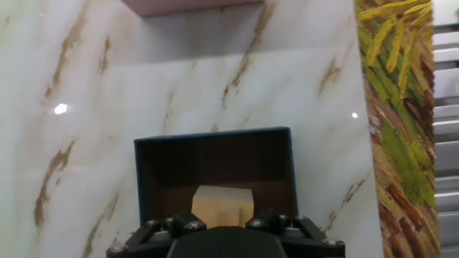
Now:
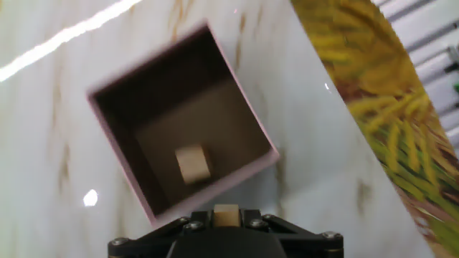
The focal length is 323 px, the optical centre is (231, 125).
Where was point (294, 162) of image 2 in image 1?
[280, 19]
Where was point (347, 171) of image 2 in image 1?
[326, 47]
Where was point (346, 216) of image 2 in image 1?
[307, 89]
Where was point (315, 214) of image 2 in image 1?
[279, 77]
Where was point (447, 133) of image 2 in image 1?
[434, 50]
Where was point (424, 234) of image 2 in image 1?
[372, 133]
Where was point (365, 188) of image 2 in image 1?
[334, 70]
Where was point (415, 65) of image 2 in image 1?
out of view
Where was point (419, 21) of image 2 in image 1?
out of view
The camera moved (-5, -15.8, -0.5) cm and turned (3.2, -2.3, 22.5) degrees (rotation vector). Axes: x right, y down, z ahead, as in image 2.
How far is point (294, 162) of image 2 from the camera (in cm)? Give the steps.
In image 1: (280, 19)
Lens distortion: small
Without the rotation = (280, 19) rotated by (-3.2, 2.3, -22.5) degrees = (252, 25)
Parallax in y = 25 - 162 = -137 px
Pixels from centre = 25 - 125 = -100 px
Depth = (focal length * move down - pixels from centre * move ahead) / parallax = (323 * (-15.8) - (-100) * (-0.5)) / (-137) = (-5103.4 - 50) / (-137) = -5153.4 / (-137) = 37.6 cm
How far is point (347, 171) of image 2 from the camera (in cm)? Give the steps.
In image 1: (326, 47)
Lens distortion: small
Without the rotation = (326, 47) rotated by (-3.2, 2.3, -22.5) degrees = (305, 32)
Parallax in y = 32 - 171 = -139 px
Pixels from centre = 32 - 125 = -93 px
Depth = (focal length * move down - pixels from centre * move ahead) / parallax = (323 * (-15.8) - (-93) * (-0.5)) / (-139) = (-5103.4 - 46.5) / (-139) = -5149.9 / (-139) = 37.0 cm
